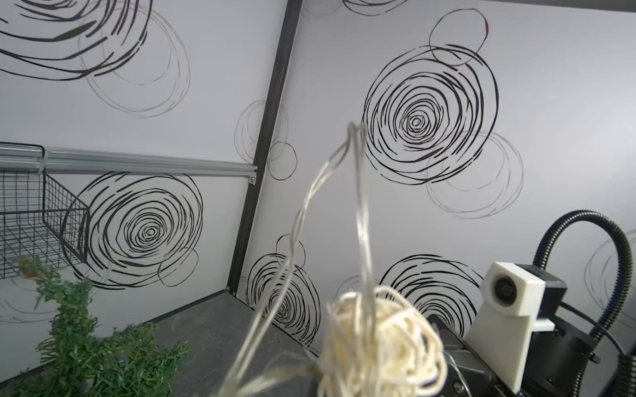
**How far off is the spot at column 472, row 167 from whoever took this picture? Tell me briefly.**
The spot at column 472, row 167 sits 63.4 centimeters from the camera.

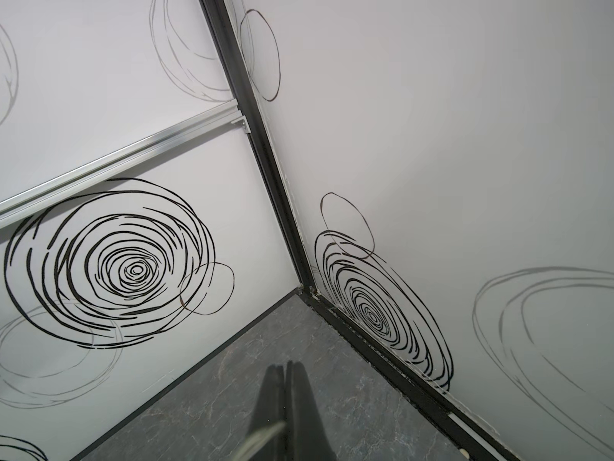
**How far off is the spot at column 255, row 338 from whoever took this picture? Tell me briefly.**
The spot at column 255, row 338 sits 56.1 centimeters from the camera.

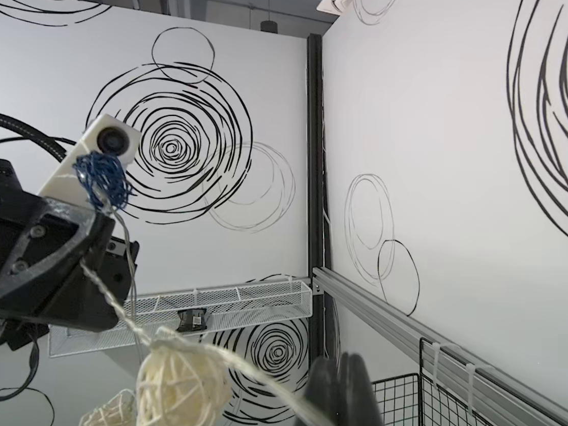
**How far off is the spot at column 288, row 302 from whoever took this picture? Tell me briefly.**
The spot at column 288, row 302 sits 75.4 centimeters from the camera.

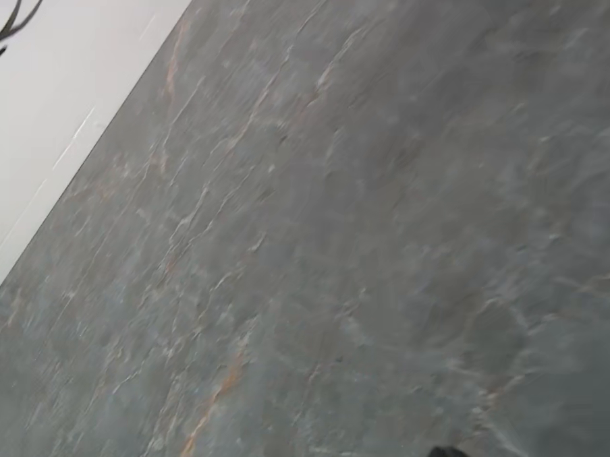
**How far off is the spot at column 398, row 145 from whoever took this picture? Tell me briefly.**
The spot at column 398, row 145 sits 22.2 centimeters from the camera.

